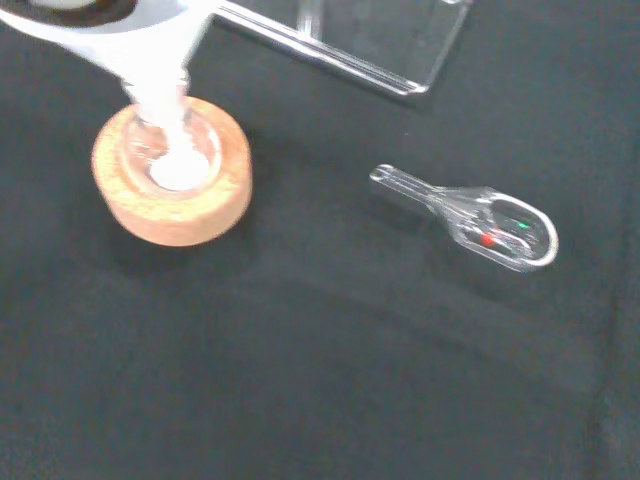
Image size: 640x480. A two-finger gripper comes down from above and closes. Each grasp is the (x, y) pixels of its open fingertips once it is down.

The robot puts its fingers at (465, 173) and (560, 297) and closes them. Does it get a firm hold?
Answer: Yes

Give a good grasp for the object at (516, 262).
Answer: [[429, 246], [476, 174]]

